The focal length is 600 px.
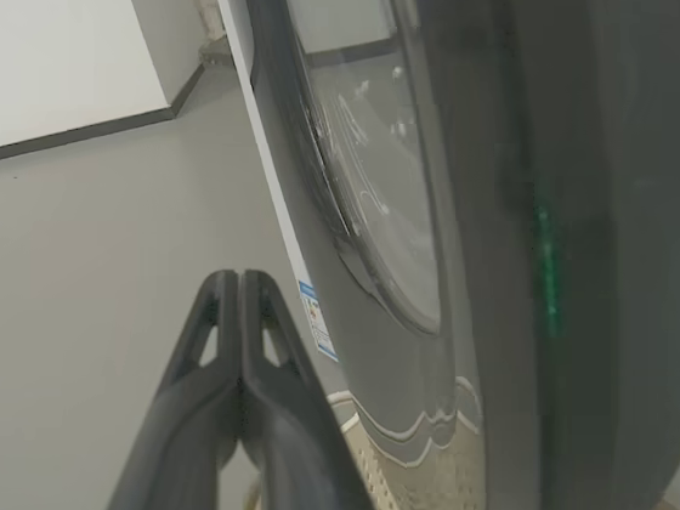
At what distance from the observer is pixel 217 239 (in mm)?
1049

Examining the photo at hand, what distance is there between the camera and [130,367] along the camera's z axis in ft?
2.628

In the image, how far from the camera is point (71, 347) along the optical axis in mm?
857

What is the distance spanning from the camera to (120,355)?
82.5 centimetres

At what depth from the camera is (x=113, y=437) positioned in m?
0.705

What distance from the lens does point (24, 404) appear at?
768 millimetres

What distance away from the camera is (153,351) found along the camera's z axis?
0.819 m
